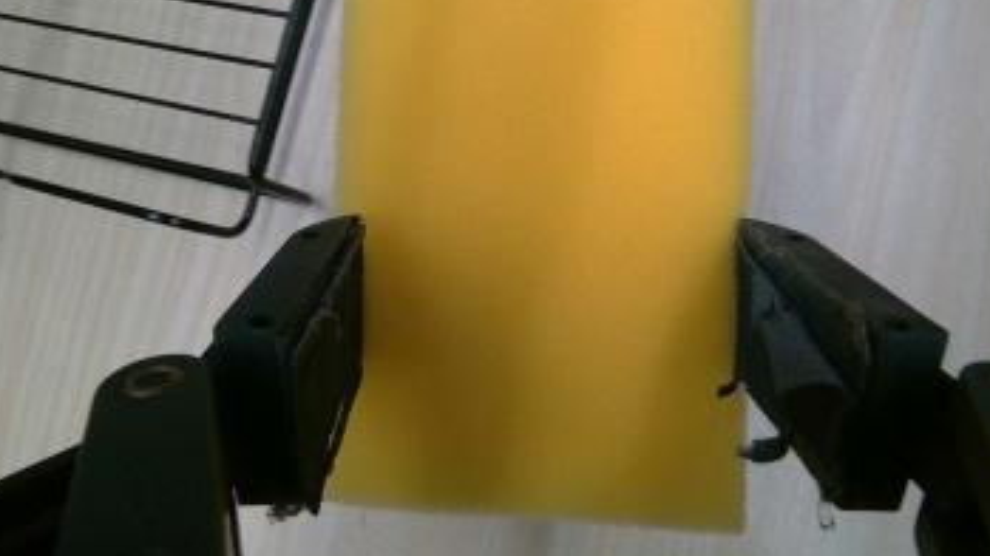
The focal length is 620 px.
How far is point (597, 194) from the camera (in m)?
0.095
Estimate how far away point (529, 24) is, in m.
0.098
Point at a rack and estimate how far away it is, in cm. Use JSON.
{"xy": [100, 35], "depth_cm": 24.1}
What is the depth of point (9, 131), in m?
0.242
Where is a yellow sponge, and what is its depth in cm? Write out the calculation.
Pixel: (546, 95)
Edge pixels: (341, 201), (741, 210)
Apparent size = sqrt((741 - 341)^2 + (210 - 201)^2) = 400 px
True size: about 6.3 cm
Distance = focal length * true size / apparent size = 620 * 6.3 / 400 = 9.8 cm
